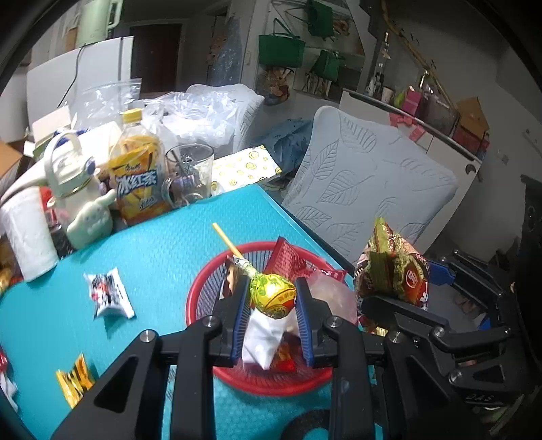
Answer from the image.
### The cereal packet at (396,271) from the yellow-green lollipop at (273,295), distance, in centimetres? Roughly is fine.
~6 cm

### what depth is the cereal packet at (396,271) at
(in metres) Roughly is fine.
0.08 m from the camera.

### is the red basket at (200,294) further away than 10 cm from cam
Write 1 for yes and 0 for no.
1

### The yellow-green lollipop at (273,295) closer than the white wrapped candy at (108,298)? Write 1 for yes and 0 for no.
1

